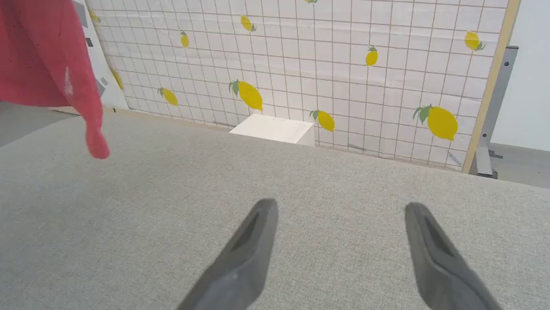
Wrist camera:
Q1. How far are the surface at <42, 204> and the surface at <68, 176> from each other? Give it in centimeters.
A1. Around 5.3 cm, point to point.

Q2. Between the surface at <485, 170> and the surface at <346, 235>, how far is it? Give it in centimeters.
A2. Approximately 73.0 cm.

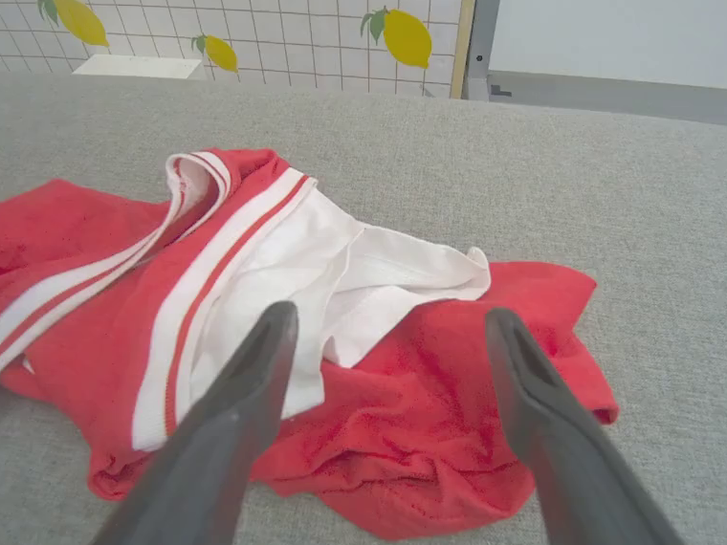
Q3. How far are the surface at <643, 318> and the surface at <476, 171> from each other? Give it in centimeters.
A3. Around 12.3 cm, point to point.

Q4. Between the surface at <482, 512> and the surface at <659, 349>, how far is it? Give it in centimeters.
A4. Approximately 11.4 cm.

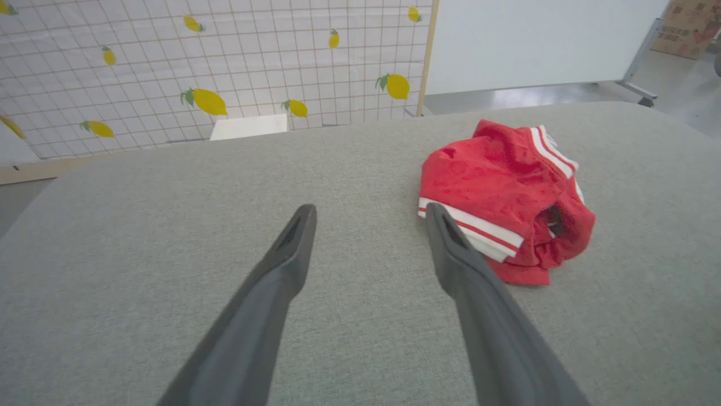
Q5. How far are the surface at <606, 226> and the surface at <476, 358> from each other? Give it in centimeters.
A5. Around 30.8 cm, point to point.

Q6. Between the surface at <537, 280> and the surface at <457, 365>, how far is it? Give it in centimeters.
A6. Approximately 9.7 cm.

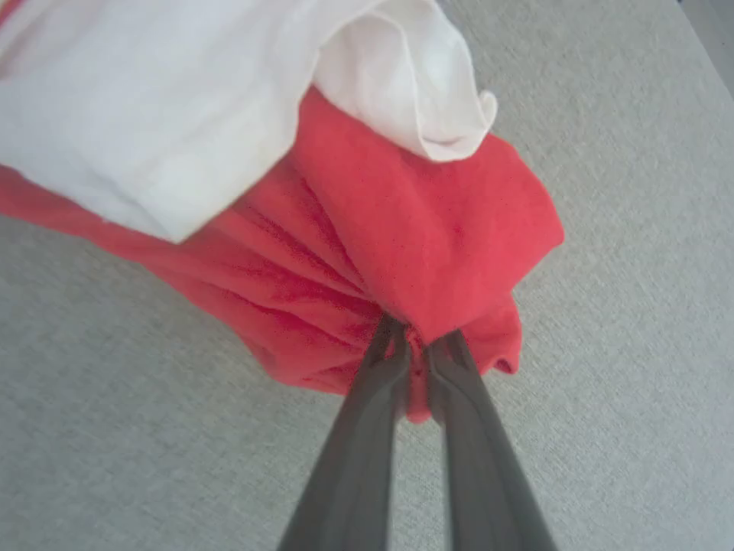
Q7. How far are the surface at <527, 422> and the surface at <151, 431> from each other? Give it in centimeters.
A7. Around 15.0 cm, point to point.

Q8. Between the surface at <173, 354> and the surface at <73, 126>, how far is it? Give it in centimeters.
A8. Approximately 7.6 cm.

